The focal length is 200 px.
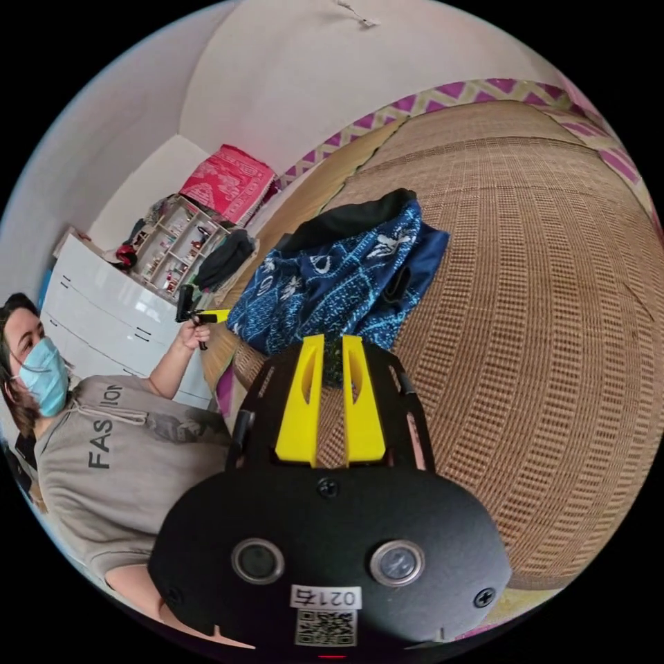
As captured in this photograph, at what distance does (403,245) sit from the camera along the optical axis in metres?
0.31

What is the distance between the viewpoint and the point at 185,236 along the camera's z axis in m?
2.37

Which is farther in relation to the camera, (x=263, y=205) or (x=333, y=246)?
(x=263, y=205)

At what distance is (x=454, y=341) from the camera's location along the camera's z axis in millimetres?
237

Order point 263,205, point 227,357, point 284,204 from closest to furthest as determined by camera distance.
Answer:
point 227,357, point 284,204, point 263,205

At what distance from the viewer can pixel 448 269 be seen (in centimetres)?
28.3

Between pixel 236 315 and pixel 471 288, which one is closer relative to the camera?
pixel 471 288

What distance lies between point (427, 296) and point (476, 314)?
0.09 meters

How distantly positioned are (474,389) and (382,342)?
14.3 centimetres

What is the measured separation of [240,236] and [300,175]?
218.9cm

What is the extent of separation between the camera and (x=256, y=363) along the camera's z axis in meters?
0.53

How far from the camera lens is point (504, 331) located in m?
0.20

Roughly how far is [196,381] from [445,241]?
3.42 meters

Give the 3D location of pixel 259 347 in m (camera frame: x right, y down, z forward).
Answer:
(-0.212, 0.023, 0.518)

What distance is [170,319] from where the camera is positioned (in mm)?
2163

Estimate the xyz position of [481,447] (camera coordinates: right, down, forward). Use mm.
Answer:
(163, 122, 164)

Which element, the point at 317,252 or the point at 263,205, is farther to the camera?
the point at 263,205

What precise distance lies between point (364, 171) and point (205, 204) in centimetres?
281.8

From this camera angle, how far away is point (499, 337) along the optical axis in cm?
19.7

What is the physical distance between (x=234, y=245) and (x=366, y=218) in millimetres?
949

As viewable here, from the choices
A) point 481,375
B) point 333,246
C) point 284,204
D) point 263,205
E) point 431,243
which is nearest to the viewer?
point 481,375

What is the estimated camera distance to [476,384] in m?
0.20

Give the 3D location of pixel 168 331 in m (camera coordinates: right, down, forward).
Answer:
(-2.352, -0.104, 2.166)
